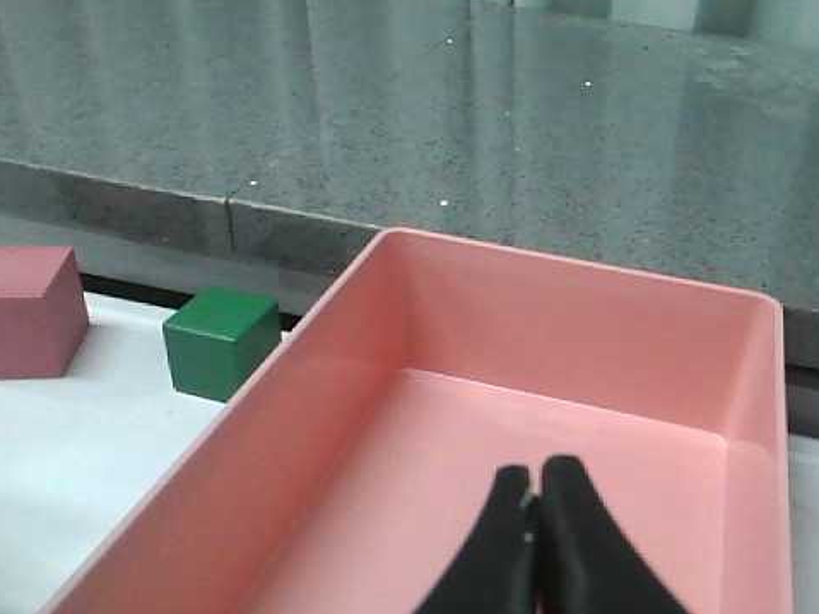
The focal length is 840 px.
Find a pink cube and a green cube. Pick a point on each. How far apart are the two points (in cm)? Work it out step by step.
Pink cube: at (38, 310), depth ~ 49.7 cm
Green cube: at (221, 336), depth ~ 49.4 cm
Difference across the image ~ 10.8 cm
Depth difference = 49.7 - 49.4 = 0.3 cm
Straight-line distance = sqrt(difference across the image**2 + depth difference**2) = sqrt(10.8**2 + 0.3**2) = 10.8 cm
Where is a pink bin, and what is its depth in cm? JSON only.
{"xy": [453, 358], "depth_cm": 54.2}
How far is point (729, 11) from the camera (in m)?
1.076
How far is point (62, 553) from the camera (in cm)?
41.5
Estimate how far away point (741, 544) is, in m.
0.401
